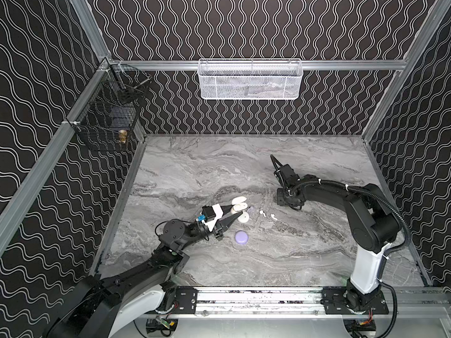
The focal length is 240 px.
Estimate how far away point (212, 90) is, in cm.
90.1
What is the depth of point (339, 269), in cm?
82.6
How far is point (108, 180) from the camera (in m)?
0.974
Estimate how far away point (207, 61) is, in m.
0.947
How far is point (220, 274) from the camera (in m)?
0.819
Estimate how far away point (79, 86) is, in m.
0.790
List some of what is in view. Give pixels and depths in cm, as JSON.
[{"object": "brass fitting in basket", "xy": [122, 133], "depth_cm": 83.3}, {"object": "purple round disc", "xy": [241, 237], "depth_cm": 88.6}, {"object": "aluminium base rail", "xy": [262, 299], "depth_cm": 77.2}]
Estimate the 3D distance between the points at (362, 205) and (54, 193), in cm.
83.1
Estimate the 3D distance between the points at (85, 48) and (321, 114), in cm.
101.6
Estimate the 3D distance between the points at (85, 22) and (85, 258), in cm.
82.2
